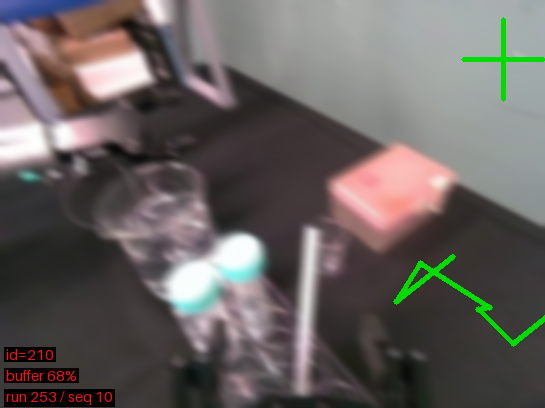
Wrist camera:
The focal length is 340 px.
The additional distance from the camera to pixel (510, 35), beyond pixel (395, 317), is 227 millimeters.
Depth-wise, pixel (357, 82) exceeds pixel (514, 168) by 209 millimeters.
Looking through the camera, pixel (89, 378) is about 303 millimeters away.
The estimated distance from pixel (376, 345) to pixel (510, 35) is 622 millimeters.
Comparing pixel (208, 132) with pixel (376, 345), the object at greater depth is pixel (208, 132).
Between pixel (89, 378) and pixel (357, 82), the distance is 827 millimeters.
